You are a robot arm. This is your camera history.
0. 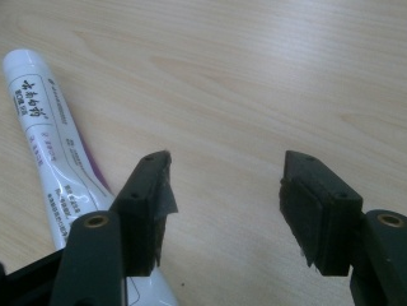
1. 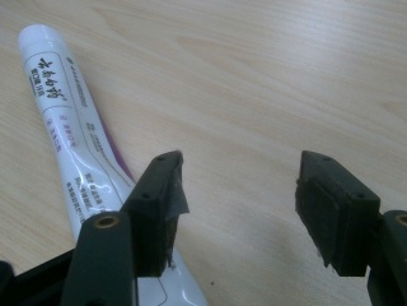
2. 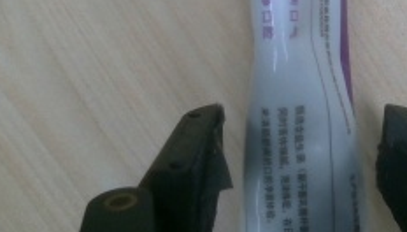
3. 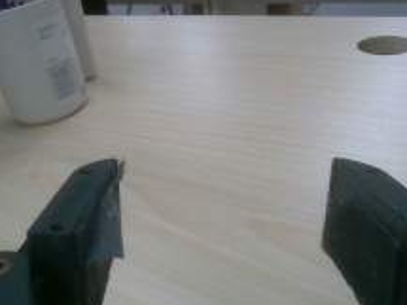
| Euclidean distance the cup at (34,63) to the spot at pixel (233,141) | 16.7 cm |
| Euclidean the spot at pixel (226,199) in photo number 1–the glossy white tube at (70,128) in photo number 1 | 8.4 cm |
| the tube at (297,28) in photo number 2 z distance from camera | 8.9 cm |
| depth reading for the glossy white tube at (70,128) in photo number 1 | 13.7 cm |
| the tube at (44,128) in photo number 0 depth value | 14.9 cm |
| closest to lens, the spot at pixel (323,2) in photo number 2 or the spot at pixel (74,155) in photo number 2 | The spot at pixel (323,2) in photo number 2 |
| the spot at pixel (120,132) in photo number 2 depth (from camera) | 13.1 cm |
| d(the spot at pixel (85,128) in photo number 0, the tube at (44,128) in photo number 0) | 3.7 cm |
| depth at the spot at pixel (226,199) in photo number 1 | 14.1 cm |
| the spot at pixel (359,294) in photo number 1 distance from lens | 11.4 cm |
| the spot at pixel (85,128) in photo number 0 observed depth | 18.5 cm |
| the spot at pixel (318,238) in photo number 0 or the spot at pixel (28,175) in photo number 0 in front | The spot at pixel (318,238) in photo number 0 |
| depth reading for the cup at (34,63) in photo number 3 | 31.7 cm |
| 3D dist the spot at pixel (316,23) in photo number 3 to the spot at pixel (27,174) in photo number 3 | 34.7 cm |
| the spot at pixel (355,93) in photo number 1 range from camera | 16.7 cm |
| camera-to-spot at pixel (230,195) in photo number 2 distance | 12.5 cm |
